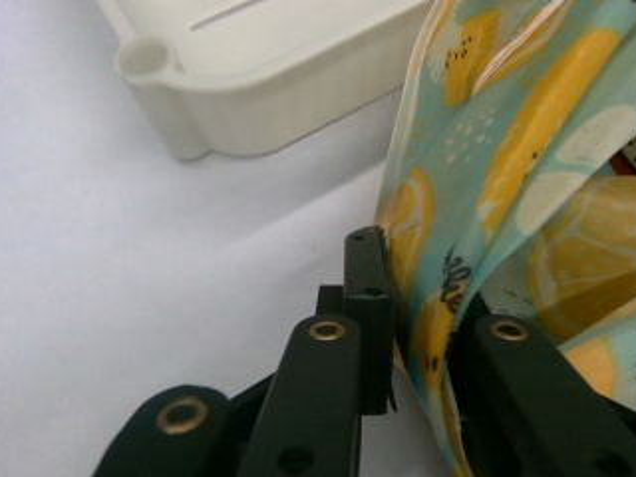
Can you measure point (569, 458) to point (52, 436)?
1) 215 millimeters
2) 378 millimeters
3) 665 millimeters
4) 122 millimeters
4
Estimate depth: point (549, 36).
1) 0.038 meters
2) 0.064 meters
2
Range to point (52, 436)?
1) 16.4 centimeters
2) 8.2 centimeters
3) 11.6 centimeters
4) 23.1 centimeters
3
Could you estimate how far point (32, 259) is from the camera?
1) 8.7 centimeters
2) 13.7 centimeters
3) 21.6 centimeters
2
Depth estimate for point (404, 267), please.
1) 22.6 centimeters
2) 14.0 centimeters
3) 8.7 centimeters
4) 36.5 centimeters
3
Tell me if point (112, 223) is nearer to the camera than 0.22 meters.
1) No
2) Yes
2
